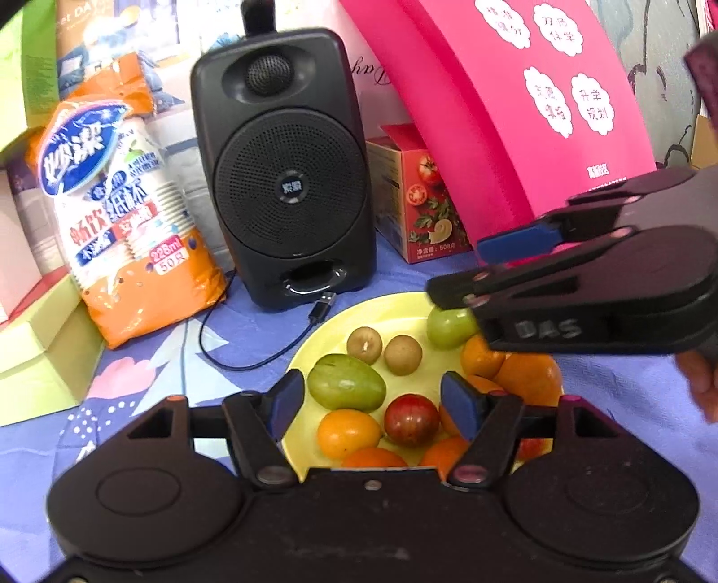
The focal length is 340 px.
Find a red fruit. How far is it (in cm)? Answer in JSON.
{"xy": [411, 421], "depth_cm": 17.2}
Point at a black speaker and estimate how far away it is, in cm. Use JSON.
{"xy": [286, 170], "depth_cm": 22.5}
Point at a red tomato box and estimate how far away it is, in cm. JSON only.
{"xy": [417, 197], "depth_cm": 28.8}
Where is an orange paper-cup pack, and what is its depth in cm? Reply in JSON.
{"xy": [120, 215], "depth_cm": 22.5}
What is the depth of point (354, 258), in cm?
28.2
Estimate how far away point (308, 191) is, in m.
0.238
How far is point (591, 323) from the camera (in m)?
0.078
